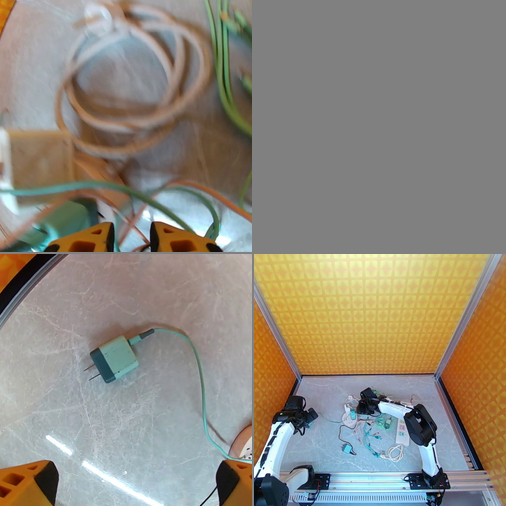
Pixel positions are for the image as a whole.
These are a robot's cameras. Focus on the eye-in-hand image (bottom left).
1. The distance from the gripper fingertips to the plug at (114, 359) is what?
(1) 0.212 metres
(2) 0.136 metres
(2)
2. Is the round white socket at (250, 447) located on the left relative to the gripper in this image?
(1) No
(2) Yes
(1)
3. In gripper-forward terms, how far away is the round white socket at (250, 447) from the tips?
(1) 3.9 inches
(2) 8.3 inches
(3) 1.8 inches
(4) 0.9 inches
(1)
